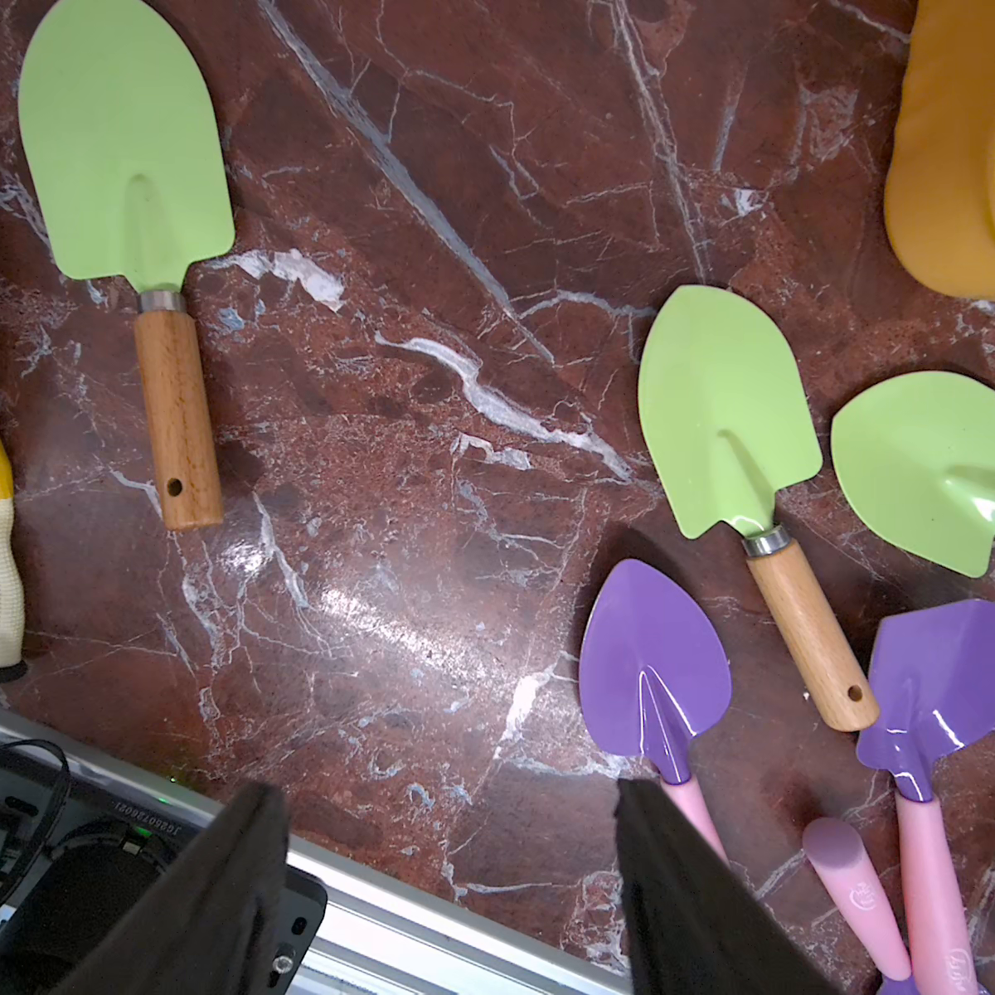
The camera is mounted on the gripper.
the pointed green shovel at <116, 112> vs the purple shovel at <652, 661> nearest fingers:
The purple shovel
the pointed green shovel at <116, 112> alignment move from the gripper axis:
12.8 cm to the left, then 11.4 cm up
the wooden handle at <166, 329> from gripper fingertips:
19.6 cm
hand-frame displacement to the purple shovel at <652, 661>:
9.6 cm to the right, then 9.5 cm down, then 13.7 cm forward
